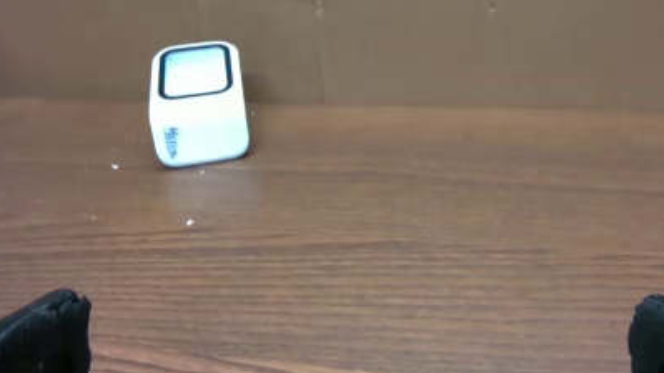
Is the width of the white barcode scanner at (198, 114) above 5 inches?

No

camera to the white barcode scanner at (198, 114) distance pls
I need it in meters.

0.510

